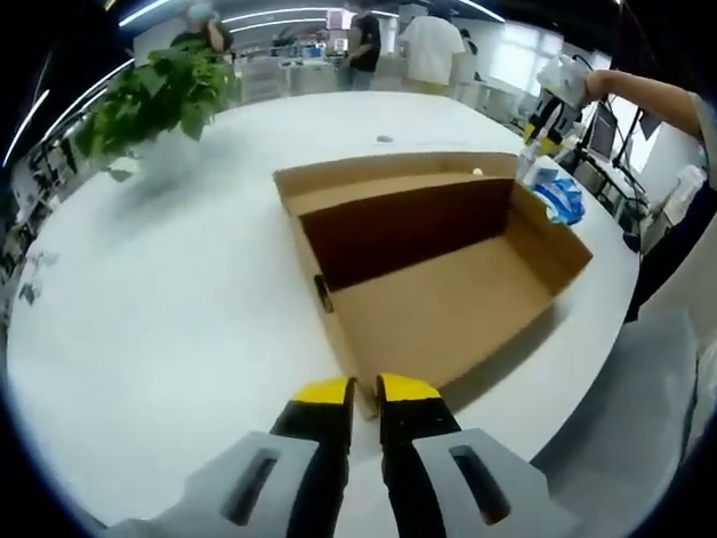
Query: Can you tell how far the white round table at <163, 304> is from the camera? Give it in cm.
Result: ~21.9 cm
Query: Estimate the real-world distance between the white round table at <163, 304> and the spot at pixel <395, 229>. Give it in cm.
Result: ~28.6 cm
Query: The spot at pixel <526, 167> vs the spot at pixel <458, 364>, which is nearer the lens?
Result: the spot at pixel <458, 364>
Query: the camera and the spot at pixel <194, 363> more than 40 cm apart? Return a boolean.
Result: false
